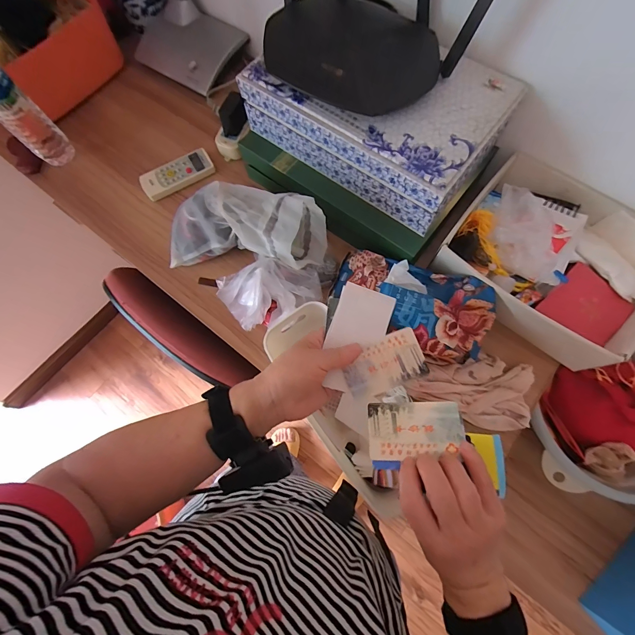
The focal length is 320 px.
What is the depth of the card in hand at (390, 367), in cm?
34.3
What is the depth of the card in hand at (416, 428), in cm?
30.8
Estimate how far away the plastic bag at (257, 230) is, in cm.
47.6
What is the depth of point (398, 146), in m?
0.43
